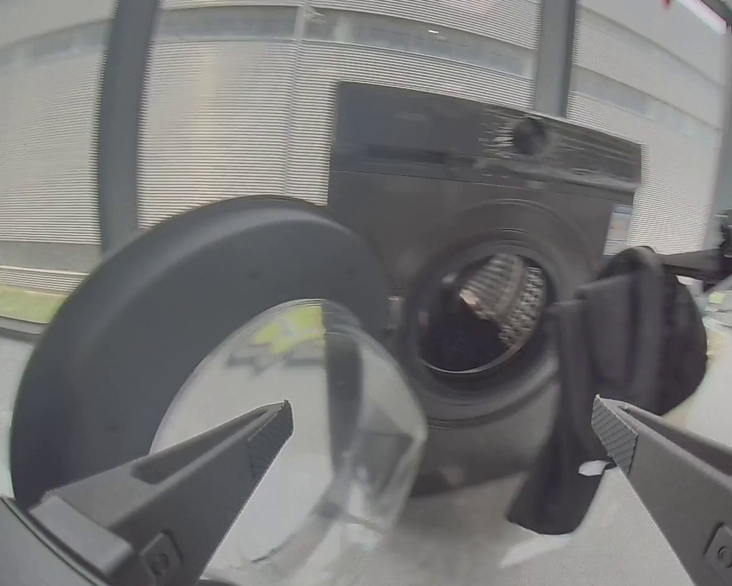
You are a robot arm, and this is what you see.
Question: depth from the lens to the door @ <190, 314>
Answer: 19.0 centimetres.

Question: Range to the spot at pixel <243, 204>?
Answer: 22.0 centimetres.

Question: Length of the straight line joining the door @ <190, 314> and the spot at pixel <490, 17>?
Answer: 131.0 centimetres.

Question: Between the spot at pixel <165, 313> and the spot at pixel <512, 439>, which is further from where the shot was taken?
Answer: The spot at pixel <512, 439>.

